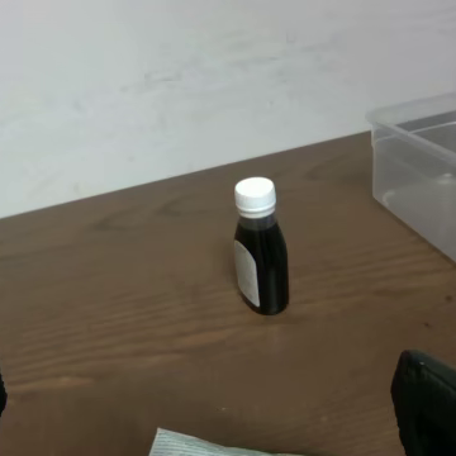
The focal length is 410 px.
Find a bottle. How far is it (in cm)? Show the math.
Position in the image: (262, 267)
Opposite edges: (234, 247), (285, 245)
Size in pixels = sqrt((285 - 234)**2 + (247 - 245)**2) = 51 px
Physical size ~ 3.9 cm
Depth = focal length * physical size / size in pixels = 410 * 3.9 / 51 = 31.4 cm
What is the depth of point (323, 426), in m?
0.255
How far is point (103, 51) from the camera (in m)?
0.523
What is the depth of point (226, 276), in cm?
40.0
